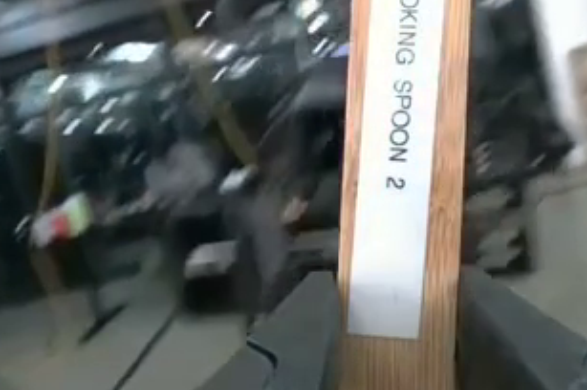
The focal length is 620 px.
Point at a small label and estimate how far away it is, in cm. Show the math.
Position in the image: (402, 44)
Edges: (364, 86), (437, 92)
Size in the image = sqrt((437 - 364)^2 + (92 - 86)^2) = 73 px
Physical size ≈ 1.3 cm
Depth = focal length * physical size / size in the image = 620 * 1.3 / 73 = 11.0 cm
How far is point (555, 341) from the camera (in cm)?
7.7
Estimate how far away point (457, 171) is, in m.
0.107
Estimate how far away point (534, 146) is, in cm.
198.0
